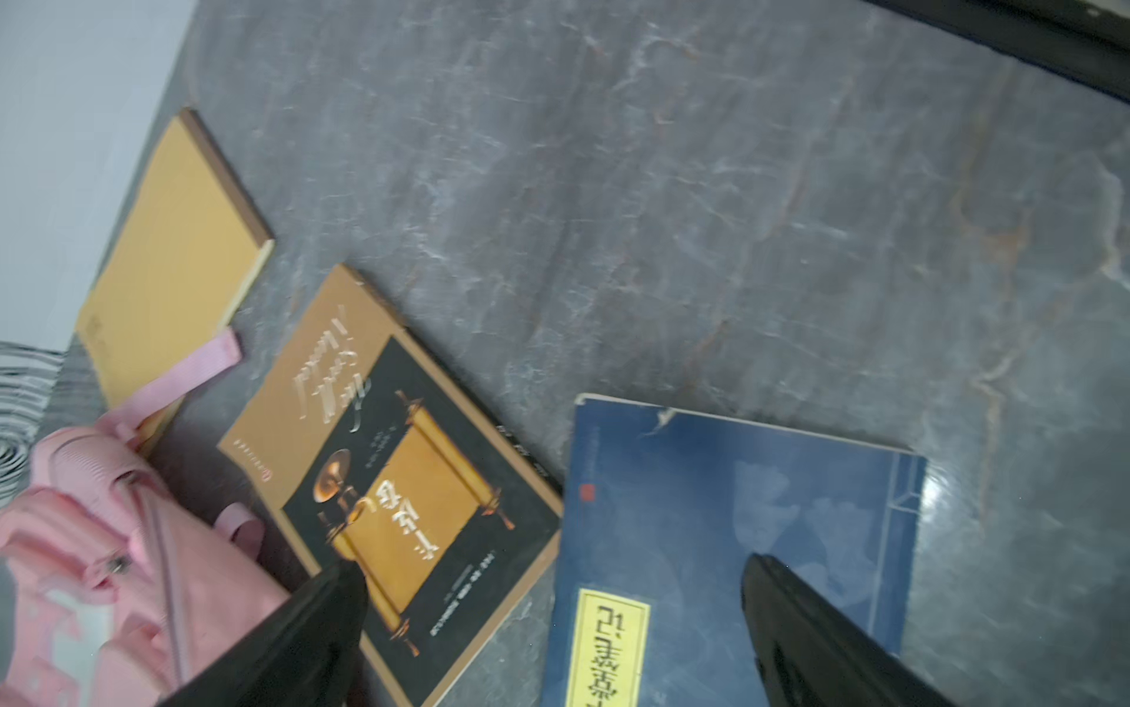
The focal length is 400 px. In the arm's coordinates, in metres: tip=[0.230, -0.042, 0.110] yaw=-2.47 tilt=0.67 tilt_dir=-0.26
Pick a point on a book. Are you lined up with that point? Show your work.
Book: pixel (390, 479)
Spot straight below the gripper: (629, 486)
Gap right in the picture: about -0.140 m
Gap up in the picture: about -0.012 m
Picture right, in the arm's axes = (cos(yaw), sin(yaw)) = (cos(-2.47), sin(-2.47)) = (-0.783, -0.622)
Picture up, in the arm's axes = (-sin(yaw), cos(yaw)) = (0.622, -0.783)
Move = gap right * picture right + gap up * picture up = -0.140 * (-0.783, -0.622) + (-0.012) * (0.622, -0.783) = (0.102, 0.096) m
Target = tip + move = (0.230, -0.042) + (0.102, 0.096) = (0.332, 0.054) m
Distance to move = sqrt(0.102^2 + 0.096^2) = 0.140 m
Lined up (within 0.02 m)? 0.140 >= 0.02, so no
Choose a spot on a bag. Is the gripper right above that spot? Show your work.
Bag: pixel (135, 590)
Spot straight below the gripper: (629, 486)
Gap right in the picture: about -0.327 m
Gap up in the picture: about -0.091 m
Picture right, in the arm's axes = (cos(yaw), sin(yaw)) = (cos(-2.47), sin(-2.47)) = (-0.783, -0.622)
Picture up, in the arm's axes = (-sin(yaw), cos(yaw)) = (0.622, -0.783)
Move = gap right * picture right + gap up * picture up = -0.327 * (-0.783, -0.622) + (-0.091) * (0.622, -0.783) = (0.199, 0.275) m
Target = tip + move = (0.230, -0.042) + (0.199, 0.275) = (0.429, 0.233) m
Distance to move = sqrt(0.199^2 + 0.275^2) = 0.339 m
Lined up (within 0.02 m)? 0.339 >= 0.02, so no
